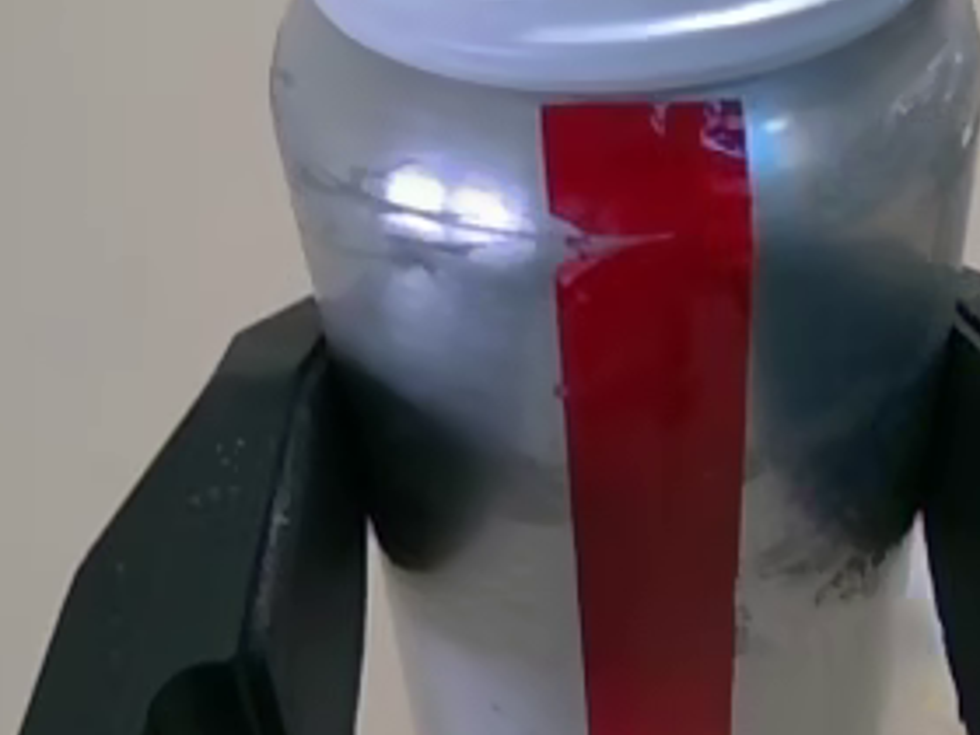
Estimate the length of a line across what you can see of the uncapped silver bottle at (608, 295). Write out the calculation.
Physical span: about 4.3 cm
Endpoints: (320, 295), (953, 295)
Span in pixels = 953 - 320 = 633 px
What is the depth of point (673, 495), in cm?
9.1
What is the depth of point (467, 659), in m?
0.107
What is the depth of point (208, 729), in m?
0.078
